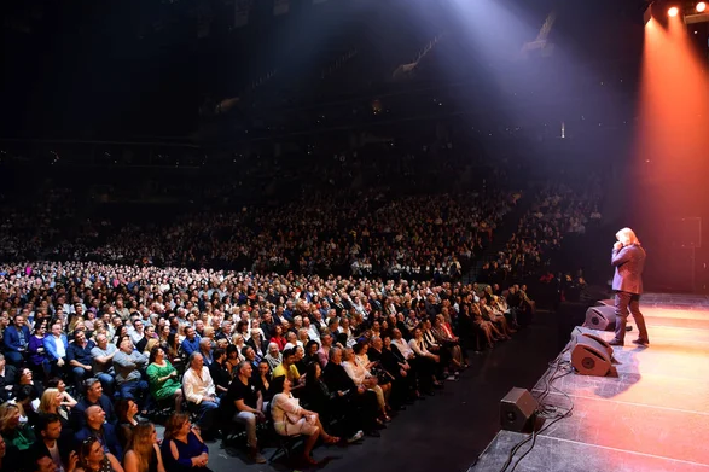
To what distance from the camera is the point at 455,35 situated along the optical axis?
27.3 metres

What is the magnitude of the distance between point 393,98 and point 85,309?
22.8 metres

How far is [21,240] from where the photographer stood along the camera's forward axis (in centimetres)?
2670

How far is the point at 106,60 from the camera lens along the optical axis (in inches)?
1199

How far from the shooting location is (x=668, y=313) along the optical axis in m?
7.85

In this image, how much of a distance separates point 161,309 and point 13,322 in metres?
2.49

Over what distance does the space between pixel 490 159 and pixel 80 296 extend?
19445mm

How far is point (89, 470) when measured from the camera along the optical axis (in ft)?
10.5

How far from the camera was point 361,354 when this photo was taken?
6.28 m

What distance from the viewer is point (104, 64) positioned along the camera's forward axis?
30.7 m

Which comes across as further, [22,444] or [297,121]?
[297,121]

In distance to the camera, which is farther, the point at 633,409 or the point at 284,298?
the point at 284,298

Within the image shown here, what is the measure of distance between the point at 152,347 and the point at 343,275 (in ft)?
37.0

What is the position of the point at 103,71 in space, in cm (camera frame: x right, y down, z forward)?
(-1535, -1004, 3117)

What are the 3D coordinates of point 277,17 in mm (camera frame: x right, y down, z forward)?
(-4219, -11935, 27791)

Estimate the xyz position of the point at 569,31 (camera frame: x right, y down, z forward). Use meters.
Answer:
(8.79, -8.34, 20.72)

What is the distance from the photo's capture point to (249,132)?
33.9m

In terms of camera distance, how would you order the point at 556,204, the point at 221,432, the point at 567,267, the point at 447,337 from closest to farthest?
the point at 221,432 → the point at 447,337 → the point at 567,267 → the point at 556,204

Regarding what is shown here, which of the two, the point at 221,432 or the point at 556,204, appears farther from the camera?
the point at 556,204

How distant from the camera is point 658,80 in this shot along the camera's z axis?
1114cm

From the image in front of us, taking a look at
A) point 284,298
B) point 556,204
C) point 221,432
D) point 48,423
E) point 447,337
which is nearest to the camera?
point 48,423

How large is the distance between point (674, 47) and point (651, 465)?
10.0 meters

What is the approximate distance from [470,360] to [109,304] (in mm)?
6899
